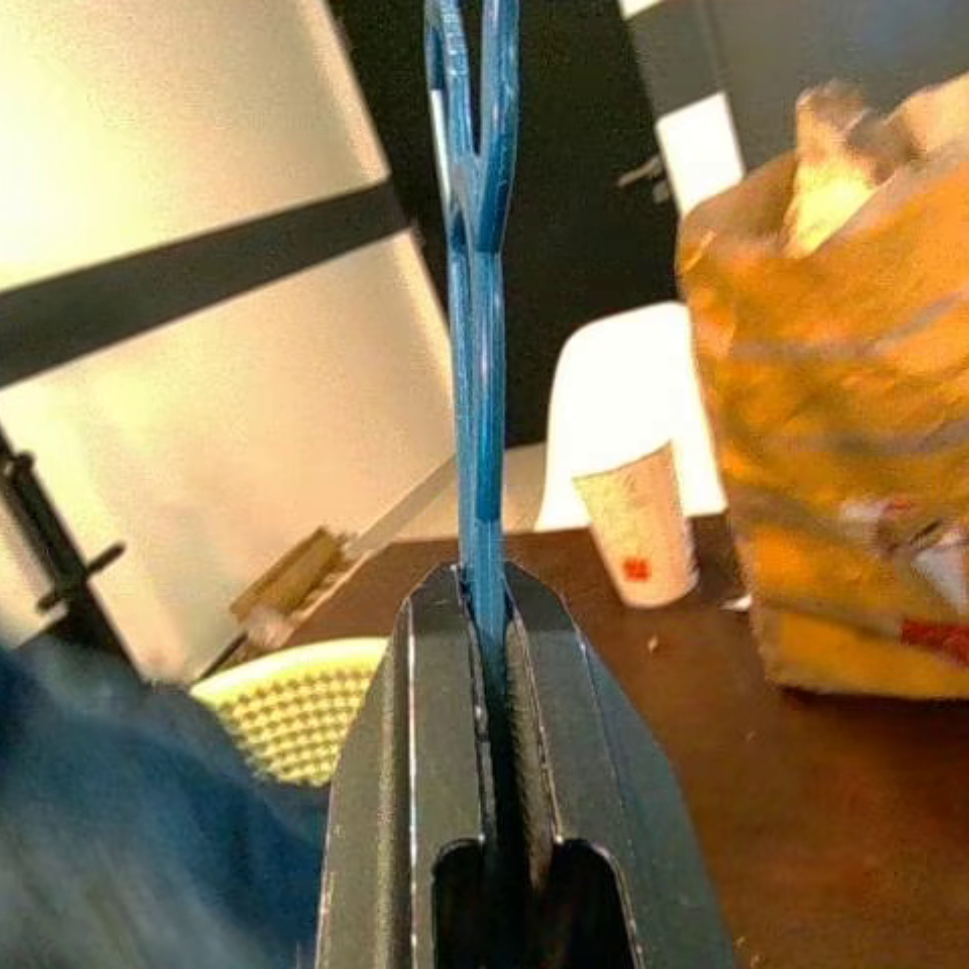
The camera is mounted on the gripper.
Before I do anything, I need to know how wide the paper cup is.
Maybe 6.3 centimeters.
